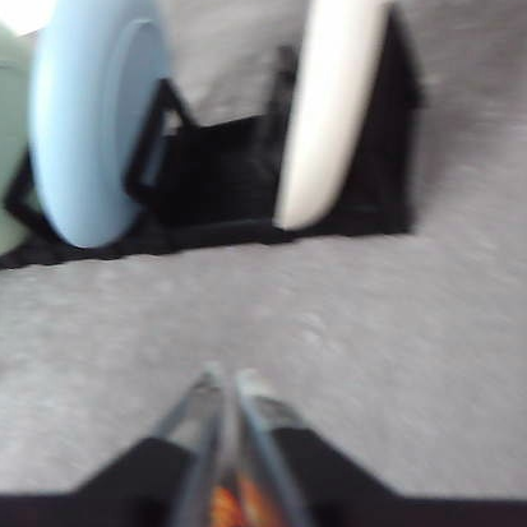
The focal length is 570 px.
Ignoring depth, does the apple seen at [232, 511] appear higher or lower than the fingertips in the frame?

Lower.

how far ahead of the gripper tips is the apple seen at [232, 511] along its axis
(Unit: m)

0.132 m.

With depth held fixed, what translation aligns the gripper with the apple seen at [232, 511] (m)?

Right 0.002 m; down 0.163 m.

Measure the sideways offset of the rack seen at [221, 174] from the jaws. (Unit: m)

Left 0.007 m.

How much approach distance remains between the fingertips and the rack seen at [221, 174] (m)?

0.347 m.

